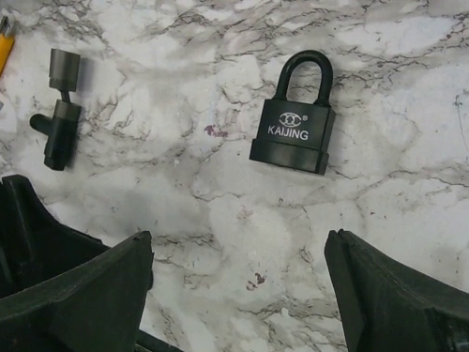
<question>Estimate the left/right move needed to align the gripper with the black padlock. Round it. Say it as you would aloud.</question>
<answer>right: three centimetres</answer>
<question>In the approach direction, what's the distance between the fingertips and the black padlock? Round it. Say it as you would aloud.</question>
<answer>twelve centimetres</answer>
